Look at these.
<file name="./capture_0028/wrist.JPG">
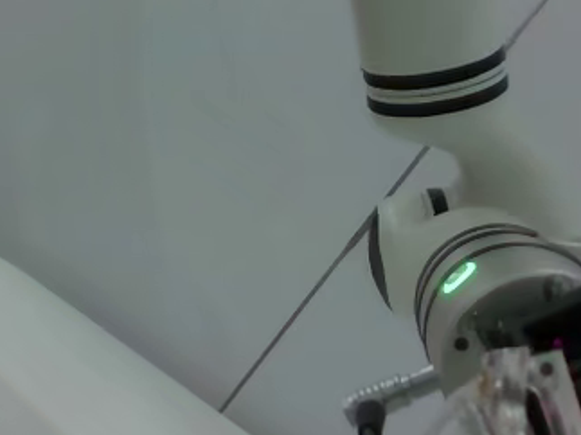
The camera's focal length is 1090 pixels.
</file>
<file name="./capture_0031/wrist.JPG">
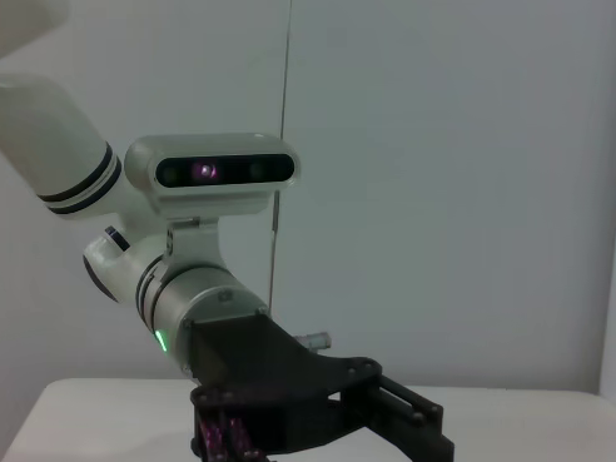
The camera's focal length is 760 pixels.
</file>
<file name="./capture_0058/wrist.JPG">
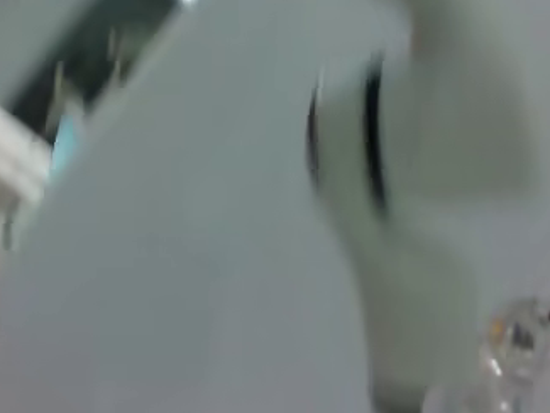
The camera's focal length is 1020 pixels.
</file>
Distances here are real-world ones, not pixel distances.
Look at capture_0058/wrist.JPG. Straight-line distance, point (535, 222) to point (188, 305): 28 cm.
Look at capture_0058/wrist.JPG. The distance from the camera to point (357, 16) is 82 cm.
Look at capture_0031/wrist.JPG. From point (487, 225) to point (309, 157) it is 20 cm.
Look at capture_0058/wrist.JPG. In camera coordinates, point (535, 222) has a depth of 81 cm.
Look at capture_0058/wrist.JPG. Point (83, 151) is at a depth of 83 cm.
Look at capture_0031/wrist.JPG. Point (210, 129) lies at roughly 75 cm from the camera.
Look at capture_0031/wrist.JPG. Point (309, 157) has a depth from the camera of 76 cm.
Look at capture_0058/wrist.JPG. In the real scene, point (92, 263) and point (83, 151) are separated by 9 cm, point to point.
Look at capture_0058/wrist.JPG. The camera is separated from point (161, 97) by 83 cm.
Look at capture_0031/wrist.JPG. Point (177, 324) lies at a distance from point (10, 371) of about 43 cm.
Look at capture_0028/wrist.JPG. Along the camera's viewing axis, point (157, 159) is 78 cm out.
